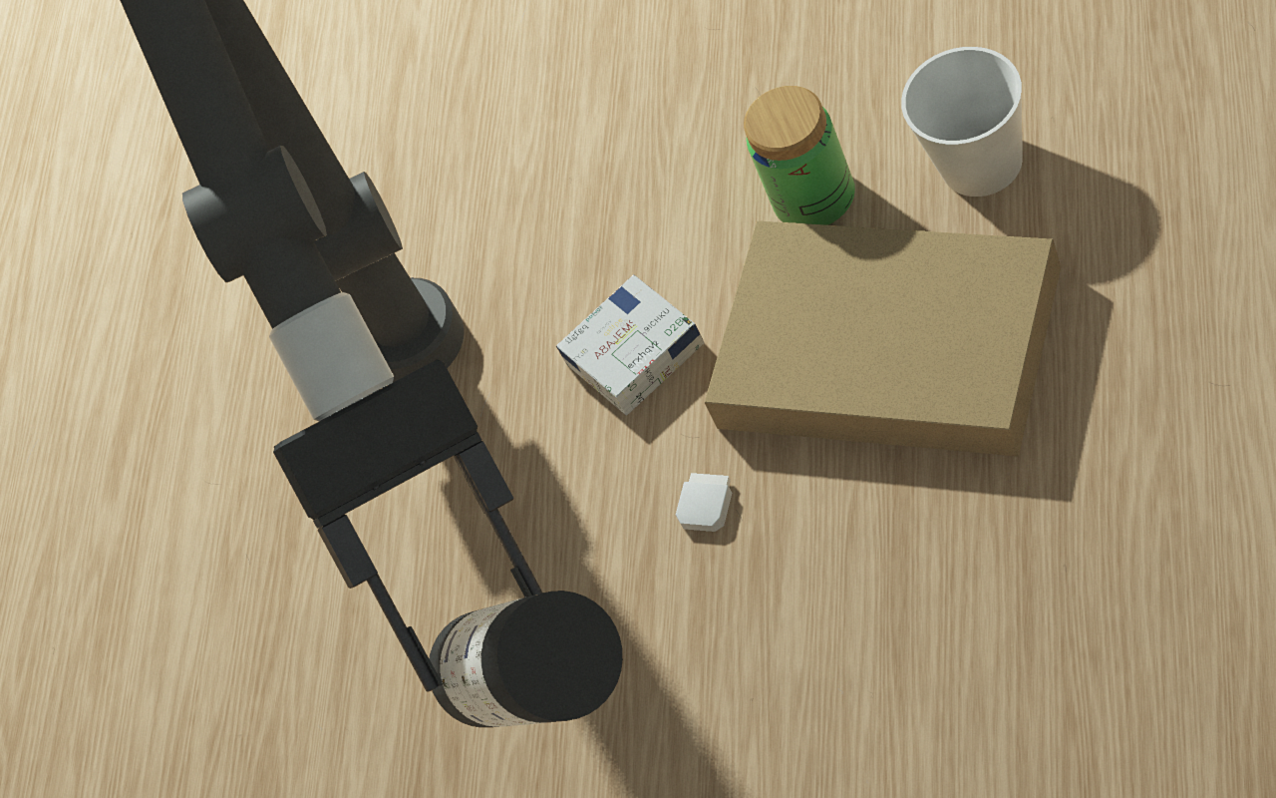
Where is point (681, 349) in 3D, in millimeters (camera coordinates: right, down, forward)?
(32, -37, 2027)

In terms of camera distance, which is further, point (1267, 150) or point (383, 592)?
point (1267, 150)

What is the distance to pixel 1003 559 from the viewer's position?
187.7 centimetres

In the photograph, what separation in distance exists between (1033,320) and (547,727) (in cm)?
44.8

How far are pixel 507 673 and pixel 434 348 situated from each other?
54.4 cm

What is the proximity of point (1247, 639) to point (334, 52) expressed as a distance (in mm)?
953

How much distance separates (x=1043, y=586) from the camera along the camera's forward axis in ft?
6.09

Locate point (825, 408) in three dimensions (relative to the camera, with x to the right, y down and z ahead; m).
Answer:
(0.134, 0.007, 1.936)

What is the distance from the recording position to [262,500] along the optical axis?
208.4 centimetres

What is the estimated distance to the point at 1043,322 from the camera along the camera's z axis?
1950mm

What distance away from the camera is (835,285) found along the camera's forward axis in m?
1.99

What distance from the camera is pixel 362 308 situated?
6.690ft

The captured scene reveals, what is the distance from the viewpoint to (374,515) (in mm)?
2047

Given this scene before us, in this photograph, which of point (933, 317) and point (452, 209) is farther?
point (452, 209)

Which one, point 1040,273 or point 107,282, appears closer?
point 1040,273

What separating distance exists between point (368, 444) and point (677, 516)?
323 millimetres

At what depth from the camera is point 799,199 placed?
2.03 m

